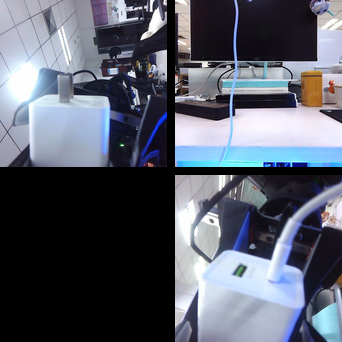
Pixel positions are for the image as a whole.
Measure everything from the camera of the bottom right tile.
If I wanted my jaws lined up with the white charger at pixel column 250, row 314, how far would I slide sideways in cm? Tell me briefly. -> Looks like 0.6 cm right.
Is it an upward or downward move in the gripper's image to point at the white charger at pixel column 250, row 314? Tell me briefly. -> Up from the camera's view.
